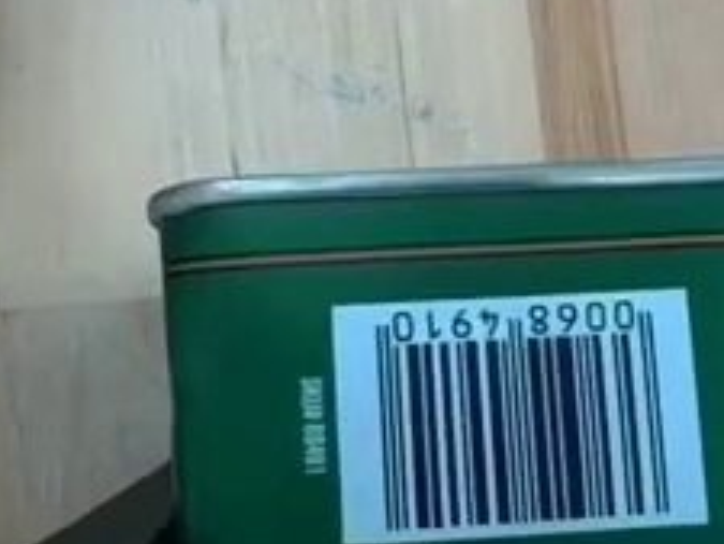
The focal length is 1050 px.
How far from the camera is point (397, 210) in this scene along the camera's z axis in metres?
0.084

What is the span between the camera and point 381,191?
0.084 m

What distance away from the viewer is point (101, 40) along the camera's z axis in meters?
0.131

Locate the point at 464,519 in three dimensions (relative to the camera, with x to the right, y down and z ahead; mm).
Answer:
(8, 19, 80)

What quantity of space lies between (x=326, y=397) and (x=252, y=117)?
0.186 feet

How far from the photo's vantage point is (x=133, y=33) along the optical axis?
13.2 cm

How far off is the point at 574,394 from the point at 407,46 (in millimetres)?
63

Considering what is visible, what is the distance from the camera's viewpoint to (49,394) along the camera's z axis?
0.123 meters

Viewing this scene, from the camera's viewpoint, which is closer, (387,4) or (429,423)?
(429,423)

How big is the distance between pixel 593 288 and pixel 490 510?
0.019 meters

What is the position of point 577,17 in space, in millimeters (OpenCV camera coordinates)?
(27, -32, 132)

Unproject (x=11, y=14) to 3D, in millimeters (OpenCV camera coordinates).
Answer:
(-42, -31, 132)

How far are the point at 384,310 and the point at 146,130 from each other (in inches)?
2.27

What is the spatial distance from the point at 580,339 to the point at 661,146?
0.182 feet

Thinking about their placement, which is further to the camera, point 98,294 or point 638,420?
point 98,294

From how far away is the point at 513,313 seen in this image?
0.083 m

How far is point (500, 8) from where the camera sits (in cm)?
13.3

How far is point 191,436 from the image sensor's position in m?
0.082

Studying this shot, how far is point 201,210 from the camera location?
85mm

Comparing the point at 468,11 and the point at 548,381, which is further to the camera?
the point at 468,11
